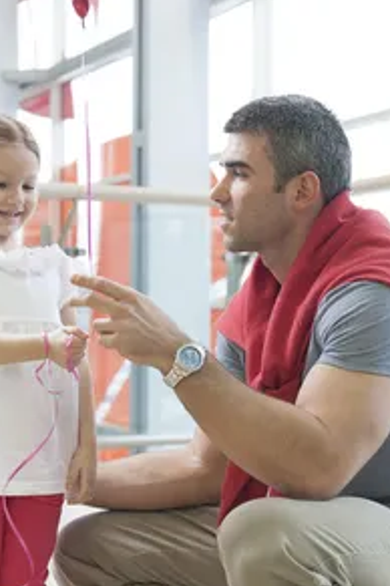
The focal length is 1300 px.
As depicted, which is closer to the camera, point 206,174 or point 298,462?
point 298,462

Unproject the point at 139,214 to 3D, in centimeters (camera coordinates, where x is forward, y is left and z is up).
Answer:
(430, 18, 26)

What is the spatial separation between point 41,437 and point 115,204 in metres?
2.53

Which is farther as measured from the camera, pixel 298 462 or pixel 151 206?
pixel 151 206

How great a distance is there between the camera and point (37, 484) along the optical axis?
178cm

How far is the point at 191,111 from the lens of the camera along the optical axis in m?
7.45

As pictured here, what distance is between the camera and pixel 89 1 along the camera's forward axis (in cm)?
207

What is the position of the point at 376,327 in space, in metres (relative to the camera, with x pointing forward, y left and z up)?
(1.63, -0.23, -0.04)

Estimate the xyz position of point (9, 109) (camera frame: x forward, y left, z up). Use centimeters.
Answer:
(917, 131, 129)

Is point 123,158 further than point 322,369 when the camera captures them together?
Yes

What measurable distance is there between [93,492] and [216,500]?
194mm

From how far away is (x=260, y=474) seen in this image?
1.60 metres

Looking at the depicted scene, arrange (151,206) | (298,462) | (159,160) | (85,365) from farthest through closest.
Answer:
(159,160) → (151,206) → (85,365) → (298,462)

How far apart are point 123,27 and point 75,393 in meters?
6.32

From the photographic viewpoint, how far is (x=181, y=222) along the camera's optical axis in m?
4.32

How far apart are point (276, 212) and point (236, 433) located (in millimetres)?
349

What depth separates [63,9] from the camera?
29.9ft

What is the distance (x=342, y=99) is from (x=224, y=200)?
449 centimetres

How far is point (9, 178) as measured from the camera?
71.7 inches

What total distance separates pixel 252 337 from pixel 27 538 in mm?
427

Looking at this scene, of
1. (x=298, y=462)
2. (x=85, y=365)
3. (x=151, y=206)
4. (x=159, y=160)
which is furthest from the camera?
(x=159, y=160)

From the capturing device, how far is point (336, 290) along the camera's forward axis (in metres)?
1.69

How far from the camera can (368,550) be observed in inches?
62.8
